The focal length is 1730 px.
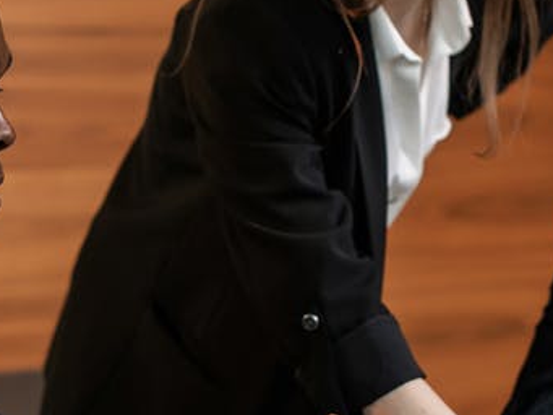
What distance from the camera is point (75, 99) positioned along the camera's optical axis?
337 centimetres

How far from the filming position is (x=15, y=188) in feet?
10.7

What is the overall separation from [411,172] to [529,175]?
2.26m

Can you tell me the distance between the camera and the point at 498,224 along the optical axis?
408 centimetres

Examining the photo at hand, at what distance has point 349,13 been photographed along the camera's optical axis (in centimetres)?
174

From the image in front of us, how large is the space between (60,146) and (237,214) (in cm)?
170

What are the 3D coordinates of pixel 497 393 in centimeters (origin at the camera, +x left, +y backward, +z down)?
(-51, -407, 44)

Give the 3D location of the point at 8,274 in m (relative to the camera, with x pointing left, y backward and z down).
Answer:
(0.51, -3.27, 0.13)

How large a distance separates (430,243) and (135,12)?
0.92 metres

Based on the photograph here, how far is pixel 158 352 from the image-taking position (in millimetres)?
1891

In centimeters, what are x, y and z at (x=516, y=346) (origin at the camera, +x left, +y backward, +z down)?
(-57, -412, 33)

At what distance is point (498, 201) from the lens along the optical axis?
13.4 feet

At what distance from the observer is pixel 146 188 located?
6.33 feet

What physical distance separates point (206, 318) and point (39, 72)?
1.56 m

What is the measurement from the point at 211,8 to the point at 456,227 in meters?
2.32

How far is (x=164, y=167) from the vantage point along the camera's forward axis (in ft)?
6.23

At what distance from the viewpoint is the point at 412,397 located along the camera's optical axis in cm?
158
